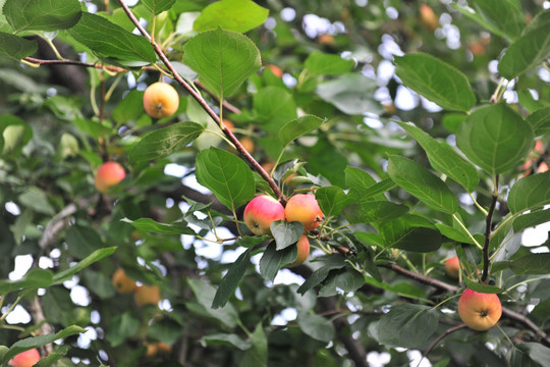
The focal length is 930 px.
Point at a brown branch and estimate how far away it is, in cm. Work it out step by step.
Position in the image: (489, 231)
Endpoints: (482, 281), (497, 174)
Apparent size = sqrt((497 - 482)^2 + (281 - 174)^2) = 108 px
Actual size ≈ 9.2 cm
Depth = focal length * actual size / apparent size = 930 * 9.2 / 108 = 79.2 cm
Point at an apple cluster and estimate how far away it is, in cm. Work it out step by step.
Position in the image: (287, 213)
Endpoints: (244, 208), (318, 225)
Apparent size = sqrt((318 - 244)^2 + (225 - 208)^2) = 76 px
Actual size ≈ 6.8 cm
Depth = focal length * actual size / apparent size = 930 * 6.8 / 76 = 83.2 cm
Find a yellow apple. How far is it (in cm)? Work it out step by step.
Position in the image: (479, 310)
Endpoints: (458, 302), (499, 317)
Apparent size = sqrt((499 - 458)^2 + (317 - 302)^2) = 44 px
Actual size ≈ 4.0 cm
Depth = focal length * actual size / apparent size = 930 * 4.0 / 44 = 84.5 cm
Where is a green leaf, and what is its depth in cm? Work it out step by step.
Position in the image: (112, 41)
Endpoints: (74, 25), (155, 59)
Apparent size = sqrt((155 - 74)^2 + (59 - 25)^2) = 88 px
Actual size ≈ 8.0 cm
Depth = focal length * actual size / apparent size = 930 * 8.0 / 88 = 84.5 cm
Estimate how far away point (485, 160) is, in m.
0.739
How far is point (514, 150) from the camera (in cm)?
72.5
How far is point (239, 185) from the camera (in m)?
0.847
